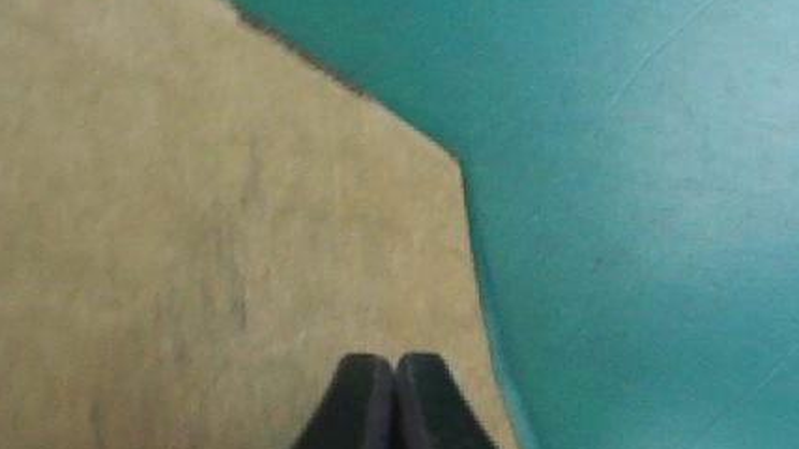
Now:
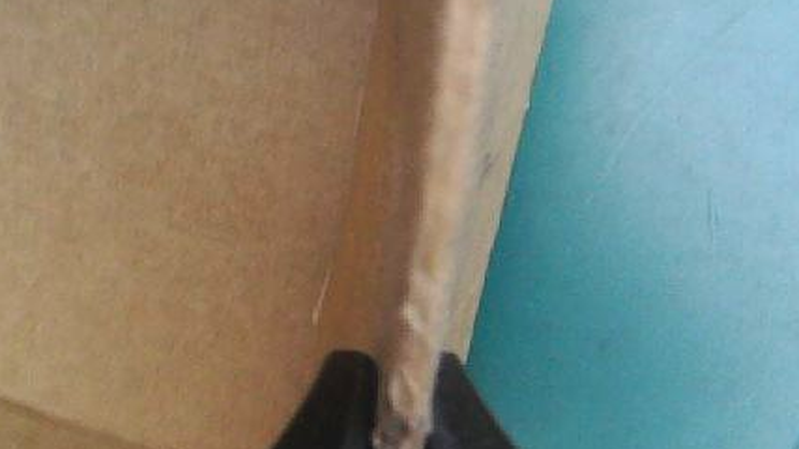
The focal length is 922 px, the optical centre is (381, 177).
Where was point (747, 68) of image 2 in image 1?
[743, 22]
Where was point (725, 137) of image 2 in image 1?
[716, 86]
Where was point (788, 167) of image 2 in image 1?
[774, 116]
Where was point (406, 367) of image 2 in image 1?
moved
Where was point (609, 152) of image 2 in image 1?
[609, 96]
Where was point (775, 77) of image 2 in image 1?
[769, 31]
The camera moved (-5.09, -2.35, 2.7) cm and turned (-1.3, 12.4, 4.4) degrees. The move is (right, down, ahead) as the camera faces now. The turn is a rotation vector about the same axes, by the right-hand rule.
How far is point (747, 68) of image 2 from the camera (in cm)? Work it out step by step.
In image 1: (743, 22)
Lens distortion: small
Without the rotation = (743, 22) rotated by (1.3, -12.4, -4.4) degrees = (516, -9)
Disparity in x = 516 − 747 = -231 px
Pixels from centre = 516 − 381 = 135 px
Depth = (focal length × move right − pixels from centre × move ahead) / disparity = (922 × (-5.09) − 135 × 2.7) / (-231) = (-4692.98 − 364.5) / (-231) = -5057.48 / (-231) = 21.9 cm
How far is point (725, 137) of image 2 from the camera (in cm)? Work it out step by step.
In image 1: (716, 86)
Lens distortion: small
Without the rotation = (716, 86) rotated by (1.3, -12.4, -4.4) degrees = (496, 53)
Disparity in x = 496 − 725 = -229 px
Pixels from centre = 496 − 381 = 115 px
Depth = (focal length × move right − pixels from centre × move ahead) / disparity = (922 × (-5.09) − 115 × 2.7) / (-229) = (-4692.98 − 310.5) / (-229) = -5003.48 / (-229) = 21.8 cm
